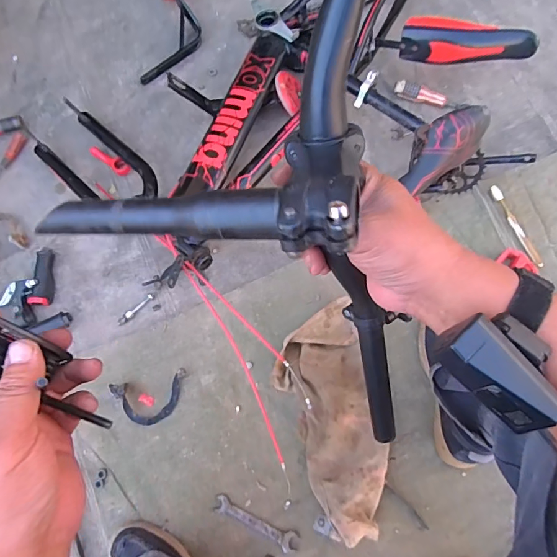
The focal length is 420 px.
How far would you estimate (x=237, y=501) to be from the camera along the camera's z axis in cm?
70.2

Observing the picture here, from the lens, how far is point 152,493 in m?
0.700

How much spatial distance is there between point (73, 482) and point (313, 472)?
1.691 feet

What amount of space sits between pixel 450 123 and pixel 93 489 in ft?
2.728

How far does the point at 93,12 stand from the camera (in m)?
0.923

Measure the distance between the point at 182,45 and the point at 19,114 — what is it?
1.177 feet

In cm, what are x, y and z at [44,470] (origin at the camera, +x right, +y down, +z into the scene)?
(-13.1, 10.8, 23.7)

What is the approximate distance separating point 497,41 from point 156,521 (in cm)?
101.3

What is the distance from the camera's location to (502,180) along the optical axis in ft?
2.753

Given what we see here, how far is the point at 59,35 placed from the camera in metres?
0.902

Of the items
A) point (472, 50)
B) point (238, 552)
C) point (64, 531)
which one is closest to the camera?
point (64, 531)

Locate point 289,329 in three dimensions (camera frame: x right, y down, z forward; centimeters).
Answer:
(2.0, 9.4, 78.3)

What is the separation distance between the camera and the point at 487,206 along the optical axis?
0.834m

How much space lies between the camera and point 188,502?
2.287 feet

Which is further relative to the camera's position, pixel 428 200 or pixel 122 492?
pixel 428 200

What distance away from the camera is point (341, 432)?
0.695m

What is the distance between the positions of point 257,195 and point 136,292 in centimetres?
61.9

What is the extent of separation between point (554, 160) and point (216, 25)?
0.779 metres

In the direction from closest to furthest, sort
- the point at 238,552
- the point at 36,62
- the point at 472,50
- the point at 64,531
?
1. the point at 64,531
2. the point at 238,552
3. the point at 472,50
4. the point at 36,62

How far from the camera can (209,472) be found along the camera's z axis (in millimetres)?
710

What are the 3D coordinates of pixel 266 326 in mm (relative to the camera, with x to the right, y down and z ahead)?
(-22, 89, 785)

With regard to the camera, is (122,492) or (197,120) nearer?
(122,492)

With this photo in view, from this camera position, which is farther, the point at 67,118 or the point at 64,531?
the point at 67,118
